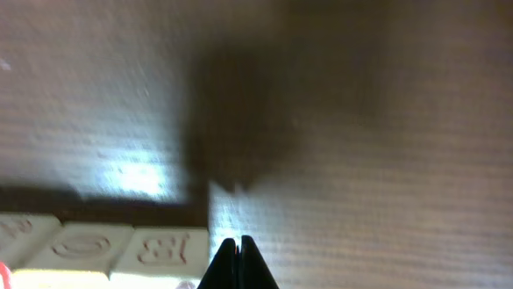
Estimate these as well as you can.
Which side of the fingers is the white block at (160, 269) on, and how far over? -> 2.5 cm left
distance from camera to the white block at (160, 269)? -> 9.7 cm
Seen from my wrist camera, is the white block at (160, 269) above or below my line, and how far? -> 0.4 cm down
